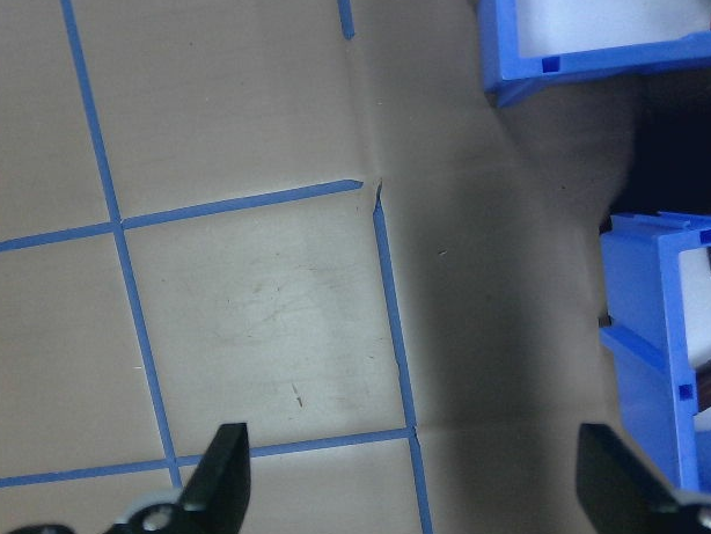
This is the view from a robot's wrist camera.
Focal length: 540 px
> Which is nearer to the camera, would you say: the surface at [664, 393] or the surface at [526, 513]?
surface at [664, 393]
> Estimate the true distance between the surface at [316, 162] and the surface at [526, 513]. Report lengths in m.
0.39
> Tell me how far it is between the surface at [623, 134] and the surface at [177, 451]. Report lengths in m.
0.51
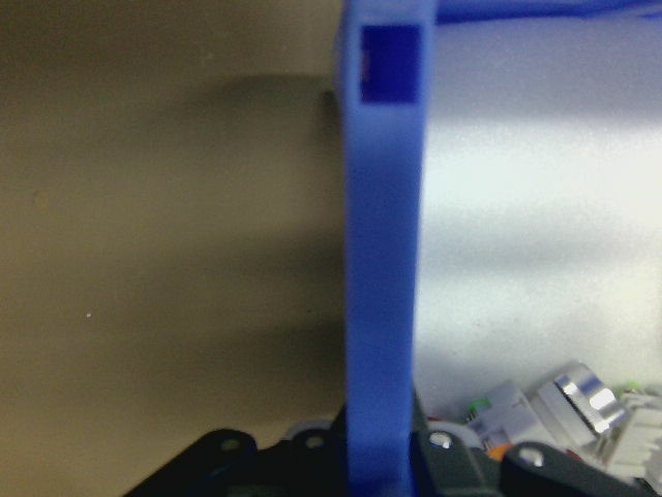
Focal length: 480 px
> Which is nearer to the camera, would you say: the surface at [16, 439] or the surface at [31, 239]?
surface at [31, 239]
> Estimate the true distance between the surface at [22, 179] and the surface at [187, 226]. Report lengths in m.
0.08
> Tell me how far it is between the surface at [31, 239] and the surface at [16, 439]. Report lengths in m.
0.13
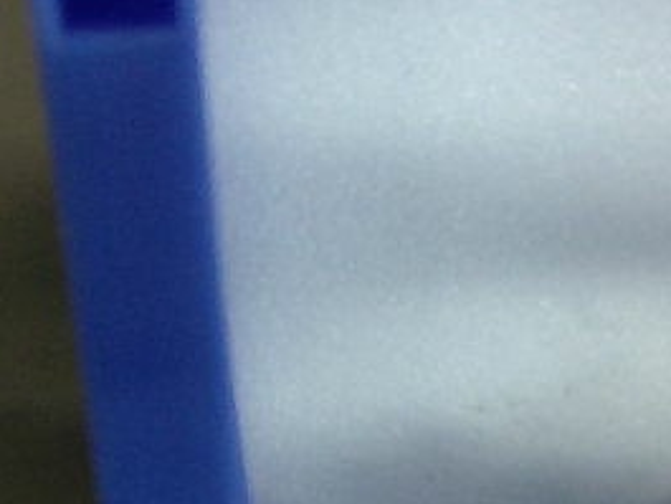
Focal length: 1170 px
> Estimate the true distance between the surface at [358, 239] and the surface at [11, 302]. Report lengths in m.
0.07
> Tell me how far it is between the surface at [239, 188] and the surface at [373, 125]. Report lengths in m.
0.03
